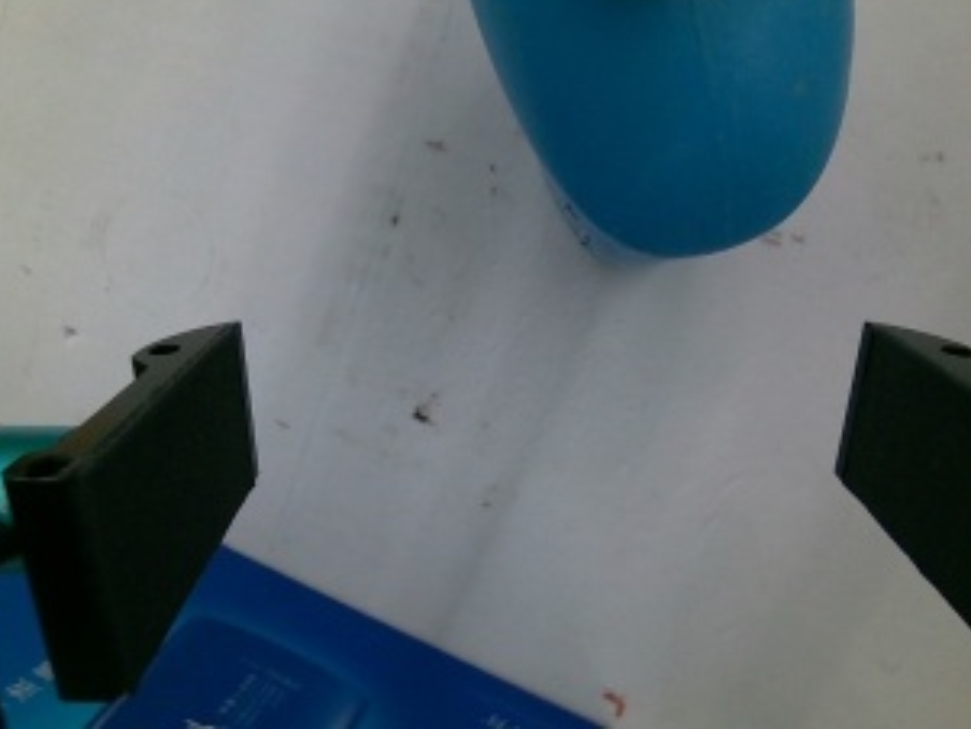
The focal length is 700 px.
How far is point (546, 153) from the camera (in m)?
0.107
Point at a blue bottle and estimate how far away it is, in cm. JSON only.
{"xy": [672, 56], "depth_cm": 9.0}
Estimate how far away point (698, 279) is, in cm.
25.1
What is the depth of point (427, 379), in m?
0.270
